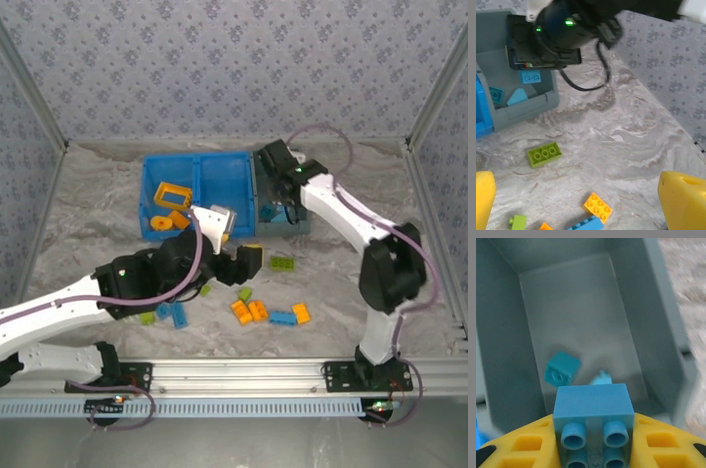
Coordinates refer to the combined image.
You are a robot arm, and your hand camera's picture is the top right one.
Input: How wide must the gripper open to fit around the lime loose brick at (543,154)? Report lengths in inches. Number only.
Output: 1.4
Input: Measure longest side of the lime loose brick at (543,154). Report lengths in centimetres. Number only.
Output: 6.6
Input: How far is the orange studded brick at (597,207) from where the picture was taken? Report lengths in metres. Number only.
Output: 0.373
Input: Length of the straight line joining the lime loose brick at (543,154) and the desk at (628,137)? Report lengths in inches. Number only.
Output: 9.0
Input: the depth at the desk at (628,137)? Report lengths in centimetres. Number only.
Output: 51.8
